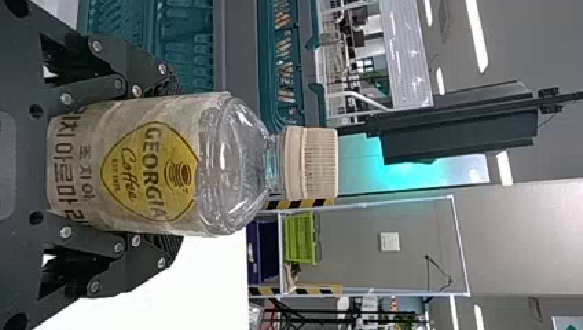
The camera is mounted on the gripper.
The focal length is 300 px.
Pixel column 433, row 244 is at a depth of 7ft.
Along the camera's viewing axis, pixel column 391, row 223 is 7ft out.
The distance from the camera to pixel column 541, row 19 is 9ft.
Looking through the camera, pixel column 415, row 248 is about 7ft away.
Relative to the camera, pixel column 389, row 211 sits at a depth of 7ft.
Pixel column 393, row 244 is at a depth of 7ft.
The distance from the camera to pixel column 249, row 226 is 6ft.
